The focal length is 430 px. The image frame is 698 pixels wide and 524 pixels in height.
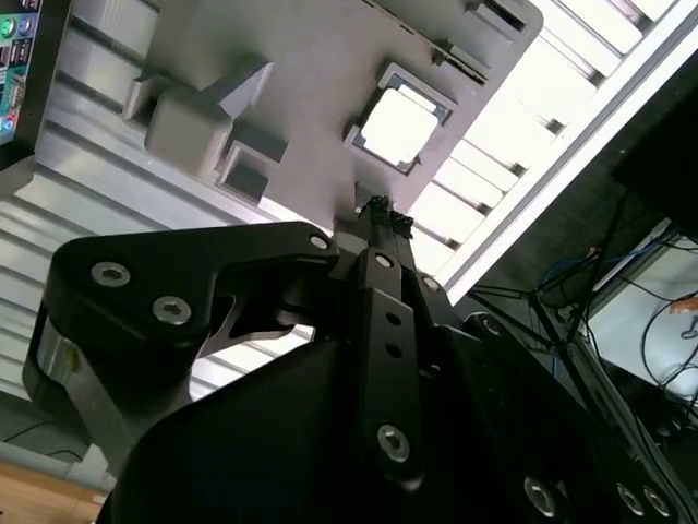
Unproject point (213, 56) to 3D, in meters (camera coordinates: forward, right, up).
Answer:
(0.290, -0.090, 0.137)

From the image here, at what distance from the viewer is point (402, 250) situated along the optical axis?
0.501 ft

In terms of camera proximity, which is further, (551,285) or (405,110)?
(551,285)

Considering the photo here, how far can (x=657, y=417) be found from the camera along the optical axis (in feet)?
5.419

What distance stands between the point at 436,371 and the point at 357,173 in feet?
0.831

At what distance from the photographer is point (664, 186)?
105.4 cm

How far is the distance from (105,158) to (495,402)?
1.149 feet

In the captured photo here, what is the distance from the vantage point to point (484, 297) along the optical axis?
132.7 cm

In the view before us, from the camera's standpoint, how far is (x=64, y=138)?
327mm

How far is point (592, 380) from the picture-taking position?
1.109m

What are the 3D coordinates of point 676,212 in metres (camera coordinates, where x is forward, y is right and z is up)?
(0.982, 0.757, 0.110)

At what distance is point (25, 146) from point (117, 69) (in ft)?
0.299

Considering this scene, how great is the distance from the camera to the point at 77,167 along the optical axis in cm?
33.9

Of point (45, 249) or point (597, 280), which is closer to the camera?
point (45, 249)

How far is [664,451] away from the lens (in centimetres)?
173.8

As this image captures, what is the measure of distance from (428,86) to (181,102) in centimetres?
17.3

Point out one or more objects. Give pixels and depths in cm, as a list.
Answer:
- cpu (397, 123): 29.6 cm

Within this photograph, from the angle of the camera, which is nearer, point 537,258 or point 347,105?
point 347,105
